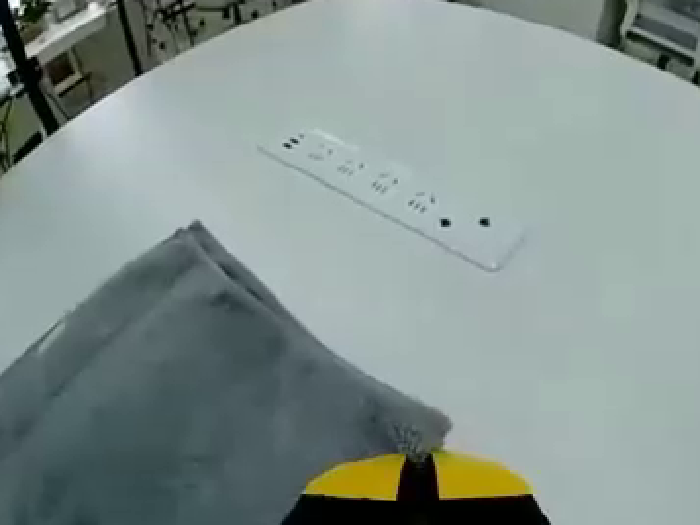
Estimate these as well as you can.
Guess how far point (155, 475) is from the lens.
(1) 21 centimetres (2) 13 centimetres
1
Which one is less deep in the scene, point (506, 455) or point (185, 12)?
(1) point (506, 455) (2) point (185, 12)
1
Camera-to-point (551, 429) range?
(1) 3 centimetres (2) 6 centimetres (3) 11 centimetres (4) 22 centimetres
4
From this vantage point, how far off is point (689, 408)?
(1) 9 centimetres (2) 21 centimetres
2
